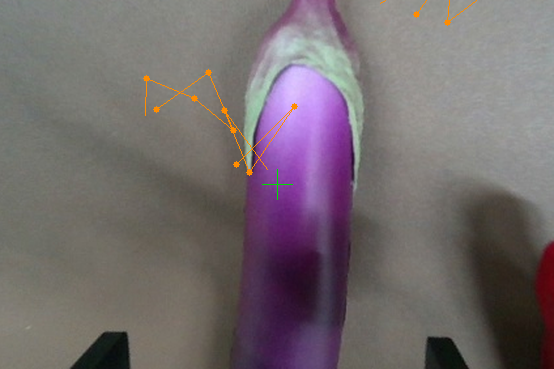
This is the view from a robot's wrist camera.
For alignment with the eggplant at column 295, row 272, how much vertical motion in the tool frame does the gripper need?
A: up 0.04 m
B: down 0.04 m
A

